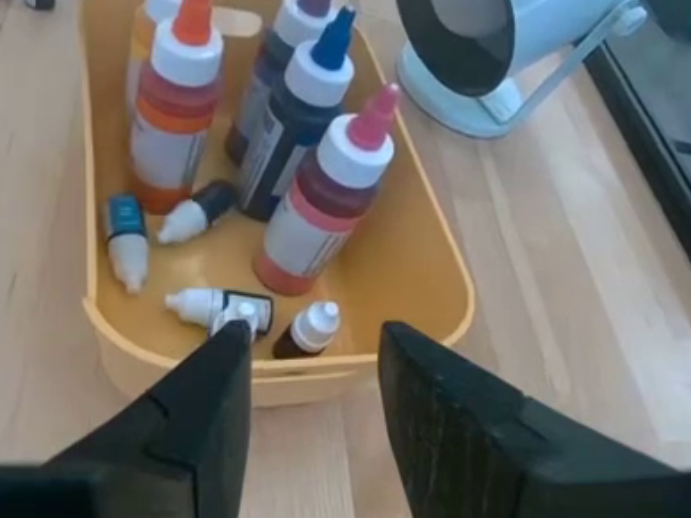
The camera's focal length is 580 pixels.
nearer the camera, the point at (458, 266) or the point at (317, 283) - the point at (458, 266)
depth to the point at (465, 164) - 420mm
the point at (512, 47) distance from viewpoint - 343mm
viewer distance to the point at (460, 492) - 76mm
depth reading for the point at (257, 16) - 313mm
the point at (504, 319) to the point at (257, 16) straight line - 220mm
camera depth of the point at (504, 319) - 350mm
